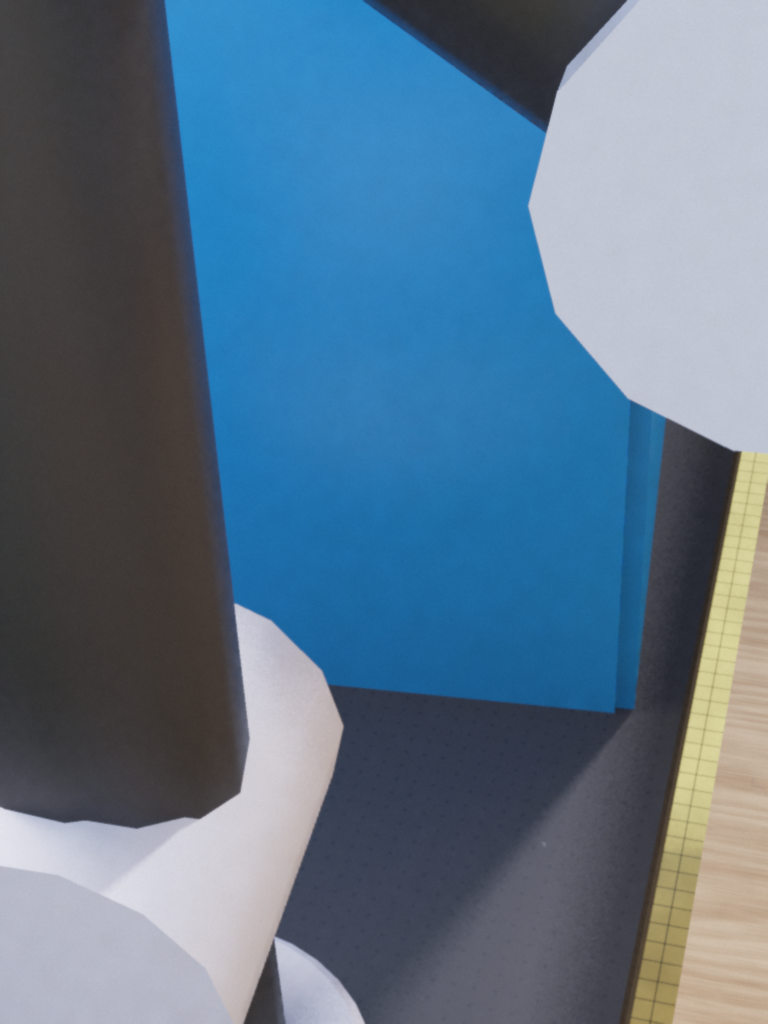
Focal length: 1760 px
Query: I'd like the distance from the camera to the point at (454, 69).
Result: The camera is 60.5 cm from the point at (454, 69).
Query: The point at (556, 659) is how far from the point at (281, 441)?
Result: I get 15.6 cm.
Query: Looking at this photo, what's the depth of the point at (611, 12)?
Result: The camera is 31.4 cm from the point at (611, 12).
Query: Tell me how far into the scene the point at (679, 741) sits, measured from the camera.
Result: Estimated at 76.5 cm.
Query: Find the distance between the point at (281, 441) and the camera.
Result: About 71.9 cm.
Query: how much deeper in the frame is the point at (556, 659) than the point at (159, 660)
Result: Just about 32.6 cm.
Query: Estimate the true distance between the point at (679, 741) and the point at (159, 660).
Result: About 38.0 cm apart.
